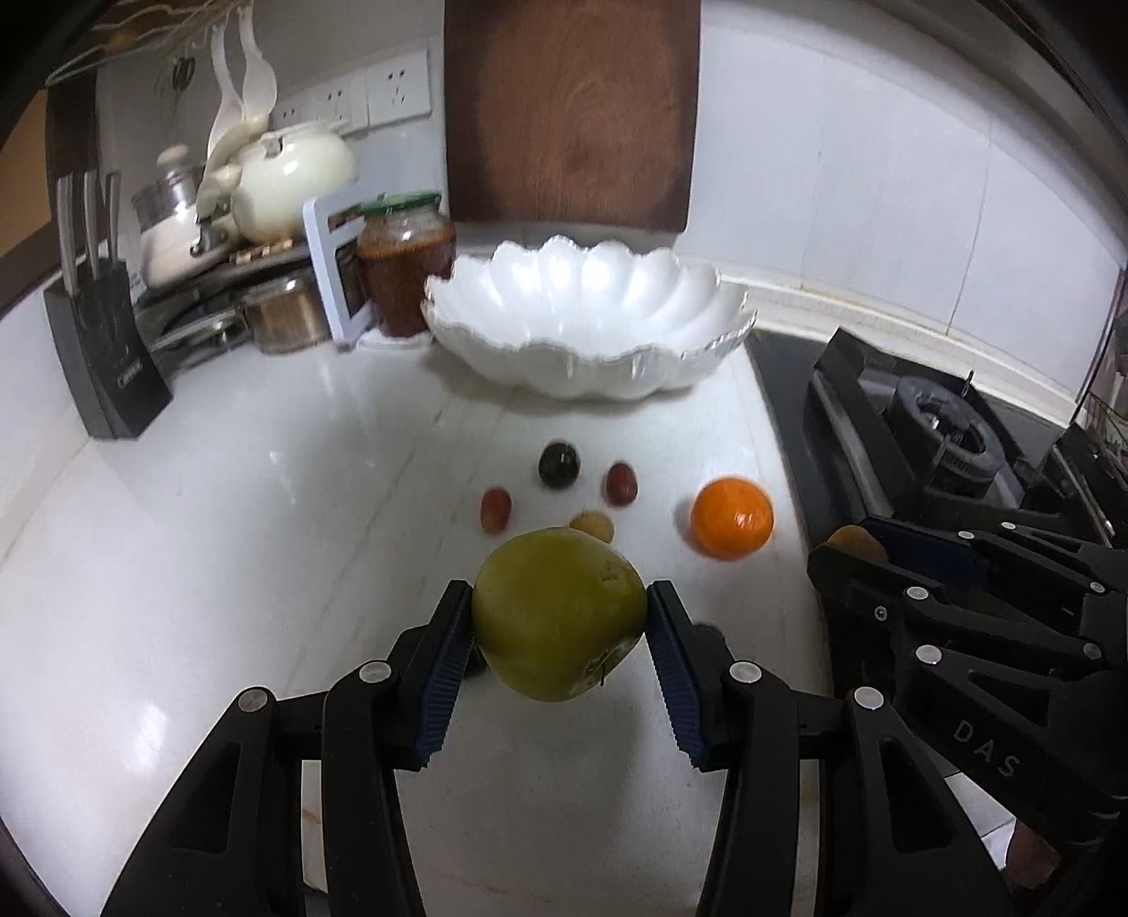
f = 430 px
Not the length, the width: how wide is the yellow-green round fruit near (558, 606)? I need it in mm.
about 43 mm
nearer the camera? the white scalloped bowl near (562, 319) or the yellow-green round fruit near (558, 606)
the yellow-green round fruit
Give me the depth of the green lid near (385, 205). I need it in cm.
about 31.4 cm
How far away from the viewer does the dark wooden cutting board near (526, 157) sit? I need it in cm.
about 36.5 cm
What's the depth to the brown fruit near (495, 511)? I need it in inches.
about 9.2 in
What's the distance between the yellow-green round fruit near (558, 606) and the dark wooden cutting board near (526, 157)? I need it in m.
about 0.457 m
